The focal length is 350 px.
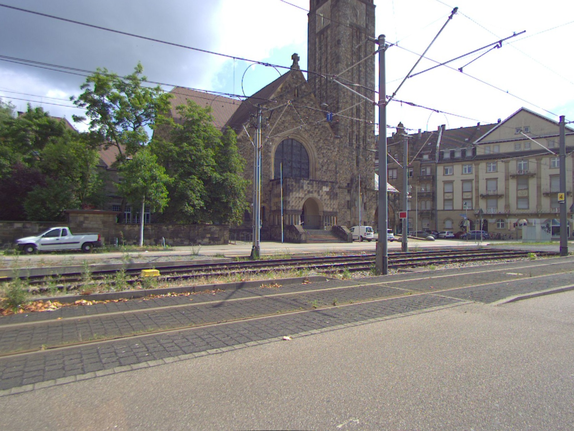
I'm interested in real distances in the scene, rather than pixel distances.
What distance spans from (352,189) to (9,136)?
38162mm

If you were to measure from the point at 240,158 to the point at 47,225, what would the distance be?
20.4 metres

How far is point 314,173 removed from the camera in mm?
45407

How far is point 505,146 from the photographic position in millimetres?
70303

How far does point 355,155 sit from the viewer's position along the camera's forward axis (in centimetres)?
4973

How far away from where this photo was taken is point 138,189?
2445cm

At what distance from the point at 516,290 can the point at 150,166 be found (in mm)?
22130

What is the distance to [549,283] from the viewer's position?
8.33m

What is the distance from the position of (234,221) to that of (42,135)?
18.2 metres

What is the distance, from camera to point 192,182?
28443mm

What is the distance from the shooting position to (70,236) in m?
21.1

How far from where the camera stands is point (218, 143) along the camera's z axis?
32341 millimetres

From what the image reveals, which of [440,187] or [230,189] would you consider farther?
[440,187]

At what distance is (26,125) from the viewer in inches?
1153

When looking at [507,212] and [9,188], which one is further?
[507,212]

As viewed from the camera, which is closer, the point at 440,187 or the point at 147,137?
the point at 147,137

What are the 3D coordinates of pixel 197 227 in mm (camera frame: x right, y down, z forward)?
(-7587, 979, 29744)

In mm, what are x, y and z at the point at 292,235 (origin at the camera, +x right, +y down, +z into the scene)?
(622, 2043, 36862)

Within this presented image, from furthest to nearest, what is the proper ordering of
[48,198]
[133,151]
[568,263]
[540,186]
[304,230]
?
[540,186]
[304,230]
[48,198]
[133,151]
[568,263]

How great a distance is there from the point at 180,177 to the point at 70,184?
809 centimetres

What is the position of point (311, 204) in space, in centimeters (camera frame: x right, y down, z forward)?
(306, -134, 4421)

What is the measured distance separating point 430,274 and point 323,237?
2811cm

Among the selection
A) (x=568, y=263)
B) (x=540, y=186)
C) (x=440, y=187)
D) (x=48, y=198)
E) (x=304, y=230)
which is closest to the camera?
(x=568, y=263)
